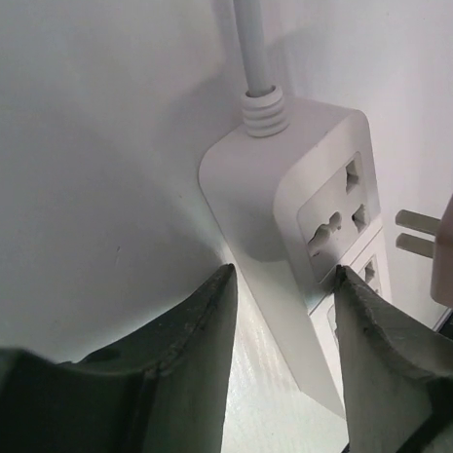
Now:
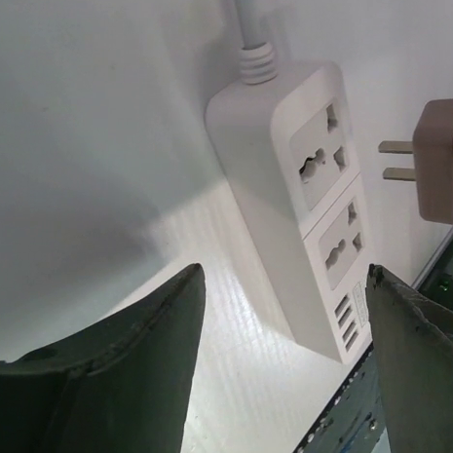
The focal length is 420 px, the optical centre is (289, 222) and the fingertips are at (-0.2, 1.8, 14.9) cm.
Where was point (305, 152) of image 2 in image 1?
[316, 221]
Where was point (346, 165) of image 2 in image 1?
[366, 223]
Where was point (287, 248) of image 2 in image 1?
[296, 317]
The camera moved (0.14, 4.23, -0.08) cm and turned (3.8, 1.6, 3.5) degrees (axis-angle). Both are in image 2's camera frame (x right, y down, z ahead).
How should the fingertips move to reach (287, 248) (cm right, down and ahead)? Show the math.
Same point in image 1: (296, 317)
Lens distortion: small
With the camera's turn undone = (296, 317) rotated by (-3.8, -1.6, -3.5) degrees = (291, 346)
Disparity in y = 346 - 248 = 98 px
Pixels from centre = 346 - 222 = 124 px
Depth = (focal length * move down - pixels from centre * move ahead) / disparity = (420 * 4.23 - 124 * (-0.08)) / 98 = (1776.6 - (-9.92)) / 98 = 1786.52 / 98 = 18.2 cm
Right of the camera = (x - centre x) * depth / focal length = (287 - 289) * 18.2 / 420 = -0.1 cm
Down from the camera = (y - centre y) * depth / focal length = (248 - 222) * 18.2 / 420 = 1.1 cm
Offset = (right, down, depth) - fingertips = (-0.1, 1.1, 18.2) - (-0.2, 1.8, 14.9) = (0.1, -0.7, 3.3) cm
Would closing now pinch that exact spot? no
